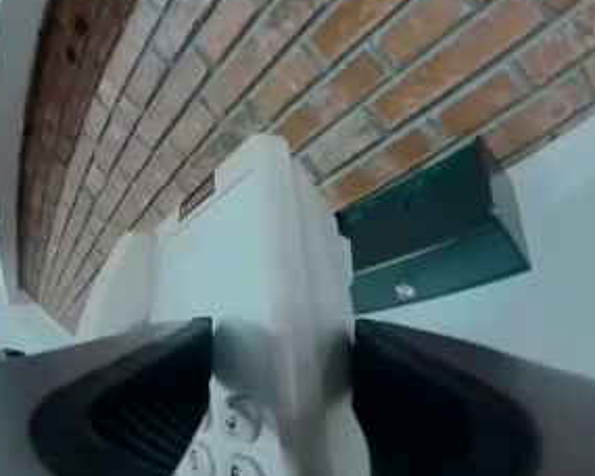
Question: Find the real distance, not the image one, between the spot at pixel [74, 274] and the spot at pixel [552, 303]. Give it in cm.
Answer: My estimate is 149.8 centimeters.

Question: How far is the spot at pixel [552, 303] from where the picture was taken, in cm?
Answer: About 23.5 centimeters.

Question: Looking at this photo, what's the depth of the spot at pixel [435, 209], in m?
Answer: The spot at pixel [435, 209] sits about 0.333 meters away.

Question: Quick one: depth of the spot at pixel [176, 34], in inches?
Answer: It's about 15.2 inches away.

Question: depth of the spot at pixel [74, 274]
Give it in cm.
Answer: Depth: 118.6 centimeters.

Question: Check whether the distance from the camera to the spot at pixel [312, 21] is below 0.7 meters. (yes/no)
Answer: Yes.

